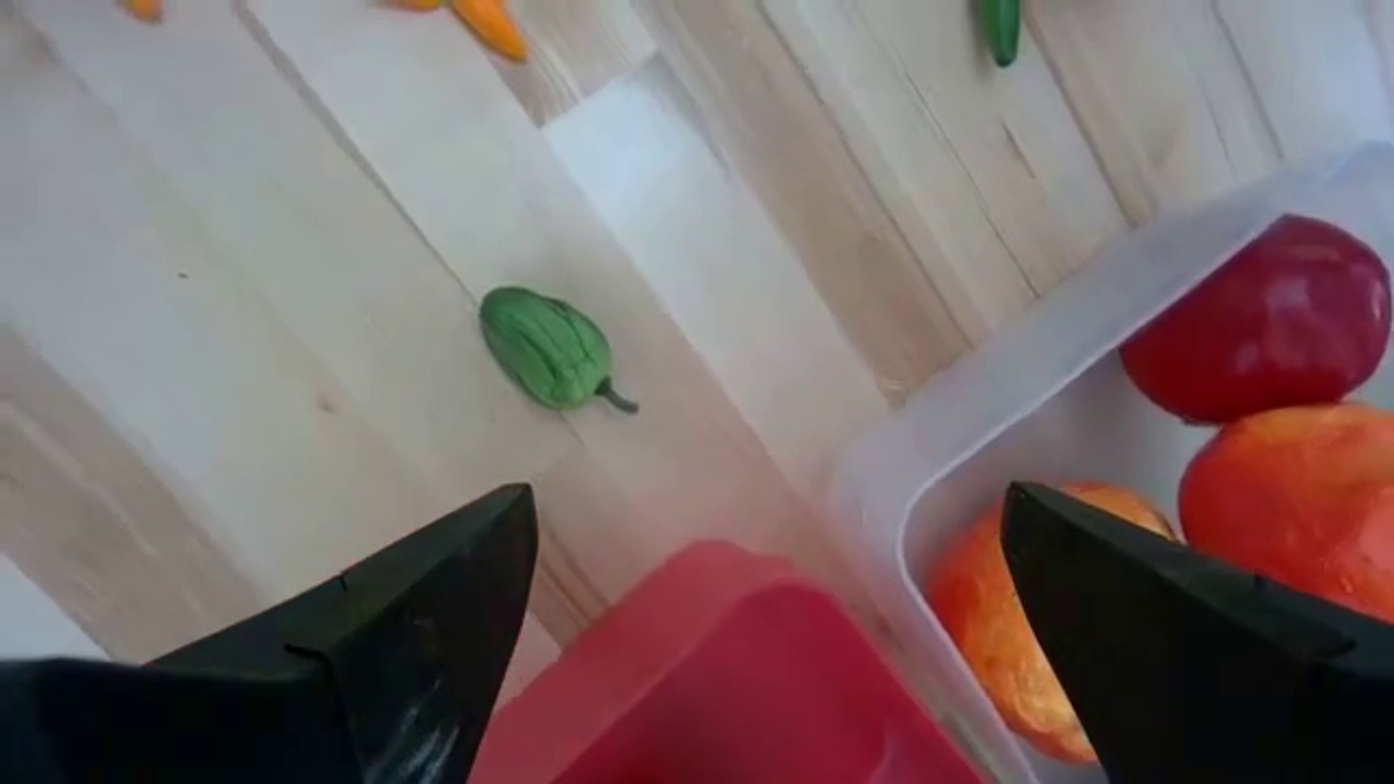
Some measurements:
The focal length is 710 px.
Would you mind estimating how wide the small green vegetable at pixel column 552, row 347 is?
Something like 27 millimeters.
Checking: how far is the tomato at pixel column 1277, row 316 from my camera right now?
193 millimeters, roughly.
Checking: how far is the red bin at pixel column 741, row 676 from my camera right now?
229 millimeters from the camera.
